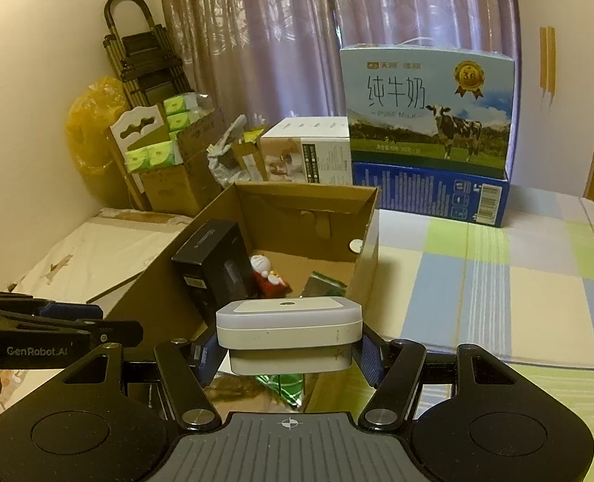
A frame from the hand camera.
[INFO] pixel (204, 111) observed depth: 132.7 centimetres.
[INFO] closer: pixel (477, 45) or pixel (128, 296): Pixel (128, 296).
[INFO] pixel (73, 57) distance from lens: 109.2 centimetres.
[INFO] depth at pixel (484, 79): 34.9 centimetres.
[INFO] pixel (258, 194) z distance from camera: 44.4 centimetres.
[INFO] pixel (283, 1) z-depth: 121.0 centimetres.
